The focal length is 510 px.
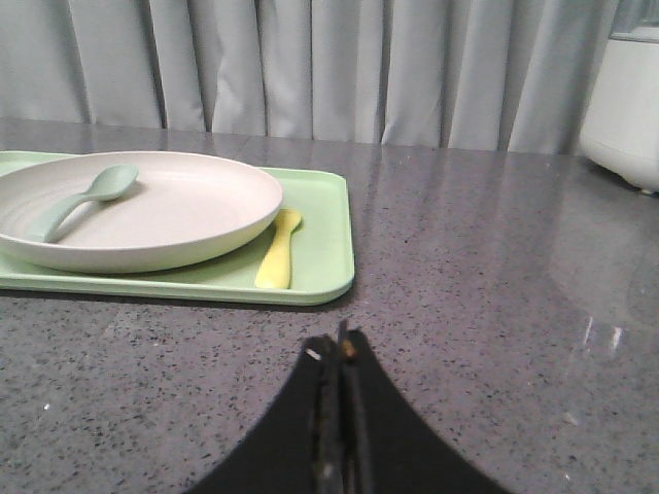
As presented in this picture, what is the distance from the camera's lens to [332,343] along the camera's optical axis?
0.11m

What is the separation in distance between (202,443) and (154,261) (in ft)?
0.44

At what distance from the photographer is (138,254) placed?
0.999 feet

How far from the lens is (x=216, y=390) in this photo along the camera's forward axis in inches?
9.54

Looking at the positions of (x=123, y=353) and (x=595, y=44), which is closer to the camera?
(x=123, y=353)

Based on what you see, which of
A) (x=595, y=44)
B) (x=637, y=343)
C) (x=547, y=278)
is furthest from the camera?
(x=595, y=44)

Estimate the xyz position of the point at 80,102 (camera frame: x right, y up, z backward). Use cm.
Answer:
(-35.5, 19.2, -74.0)

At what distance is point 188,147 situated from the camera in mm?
659

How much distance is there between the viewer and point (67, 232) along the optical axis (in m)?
0.38

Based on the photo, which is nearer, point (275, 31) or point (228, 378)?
point (228, 378)

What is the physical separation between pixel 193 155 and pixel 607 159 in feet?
1.55

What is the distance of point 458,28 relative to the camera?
0.68m

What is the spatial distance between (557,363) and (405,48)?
1.679 feet

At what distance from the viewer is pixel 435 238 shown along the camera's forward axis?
42.9 centimetres

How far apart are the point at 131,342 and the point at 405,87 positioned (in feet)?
1.79

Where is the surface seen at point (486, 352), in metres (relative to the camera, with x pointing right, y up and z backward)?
(0.089, -0.065, -0.283)

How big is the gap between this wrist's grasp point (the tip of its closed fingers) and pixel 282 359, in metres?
0.16

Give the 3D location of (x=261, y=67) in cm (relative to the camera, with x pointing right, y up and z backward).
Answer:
(-9.2, 23.7, -71.9)

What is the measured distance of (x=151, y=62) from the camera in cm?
71.7

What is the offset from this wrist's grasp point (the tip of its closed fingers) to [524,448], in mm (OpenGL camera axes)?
(83, -60, -104)

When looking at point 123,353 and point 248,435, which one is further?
point 123,353

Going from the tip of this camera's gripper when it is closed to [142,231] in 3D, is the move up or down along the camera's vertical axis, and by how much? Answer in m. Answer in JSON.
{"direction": "up", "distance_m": 0.035}

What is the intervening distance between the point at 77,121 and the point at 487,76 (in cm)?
58.7

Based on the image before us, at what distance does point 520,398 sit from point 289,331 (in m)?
0.12

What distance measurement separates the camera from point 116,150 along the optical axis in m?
0.62

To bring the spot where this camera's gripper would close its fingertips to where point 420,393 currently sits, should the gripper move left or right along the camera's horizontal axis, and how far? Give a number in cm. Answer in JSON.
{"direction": "right", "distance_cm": 4.3}

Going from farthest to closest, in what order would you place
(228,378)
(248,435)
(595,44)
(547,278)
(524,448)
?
(595,44) > (547,278) > (228,378) > (524,448) > (248,435)
